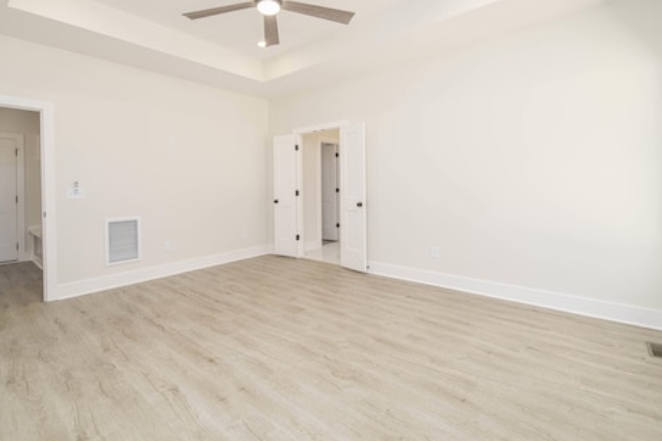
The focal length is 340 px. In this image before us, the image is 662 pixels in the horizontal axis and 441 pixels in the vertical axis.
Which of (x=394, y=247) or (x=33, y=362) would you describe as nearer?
(x=33, y=362)

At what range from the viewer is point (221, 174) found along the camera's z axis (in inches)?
206

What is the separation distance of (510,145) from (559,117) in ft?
1.55

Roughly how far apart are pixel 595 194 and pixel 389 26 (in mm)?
2503

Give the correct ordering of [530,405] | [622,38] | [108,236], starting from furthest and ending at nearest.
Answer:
1. [108,236]
2. [622,38]
3. [530,405]

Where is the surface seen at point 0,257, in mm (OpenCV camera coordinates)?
(-5270, 574, 5095)

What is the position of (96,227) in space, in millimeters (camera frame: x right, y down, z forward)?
(-2810, 68, 3891)

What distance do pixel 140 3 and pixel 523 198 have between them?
4341 millimetres

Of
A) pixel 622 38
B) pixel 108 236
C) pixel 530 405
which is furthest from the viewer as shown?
pixel 108 236

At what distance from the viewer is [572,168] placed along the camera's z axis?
3.37m

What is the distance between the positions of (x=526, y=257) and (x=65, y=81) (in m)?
5.28

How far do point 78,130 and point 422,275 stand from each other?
14.4ft

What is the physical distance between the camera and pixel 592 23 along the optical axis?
3.12m

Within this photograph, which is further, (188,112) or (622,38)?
(188,112)

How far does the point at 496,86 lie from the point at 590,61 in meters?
0.77

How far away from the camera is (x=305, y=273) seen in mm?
4795

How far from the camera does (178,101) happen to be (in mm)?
4518

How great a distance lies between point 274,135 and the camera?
19.0 ft

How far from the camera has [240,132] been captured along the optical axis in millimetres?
5444

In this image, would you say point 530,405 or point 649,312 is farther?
point 649,312

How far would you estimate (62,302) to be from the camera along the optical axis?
350 cm

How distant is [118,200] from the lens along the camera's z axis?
4.05 m

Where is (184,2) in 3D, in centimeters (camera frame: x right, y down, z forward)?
(-147, -218, 310)
